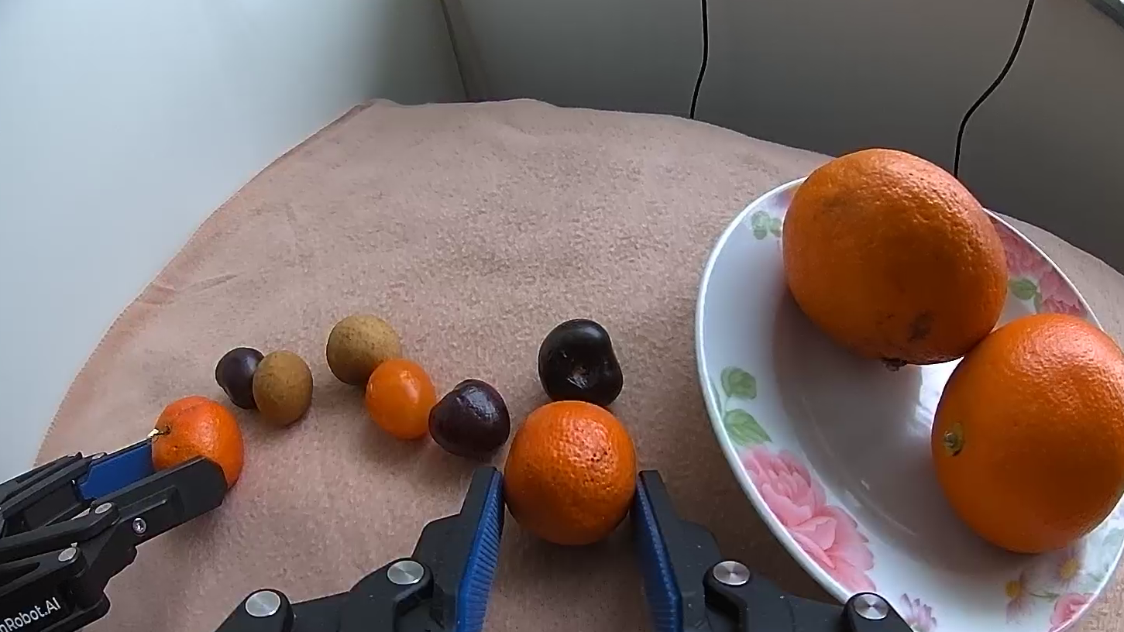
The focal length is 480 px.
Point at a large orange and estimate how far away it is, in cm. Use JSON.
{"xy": [891, 255], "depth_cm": 9.1}
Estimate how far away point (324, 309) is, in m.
0.197
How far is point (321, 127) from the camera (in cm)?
33.3
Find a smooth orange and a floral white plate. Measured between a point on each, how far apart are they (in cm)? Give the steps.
Smooth orange: pixel (568, 475), depth ≈ 10.4 cm
Floral white plate: pixel (823, 434), depth ≈ 12.0 cm
Offset across the image ≈ 7.3 cm
Depth offset = 12.0 - 10.4 = 1.6 cm
Distance = √(offset across the image² + depth offset²) = √(7.3² + 1.6²) = 7.5 cm
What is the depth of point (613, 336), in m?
0.164
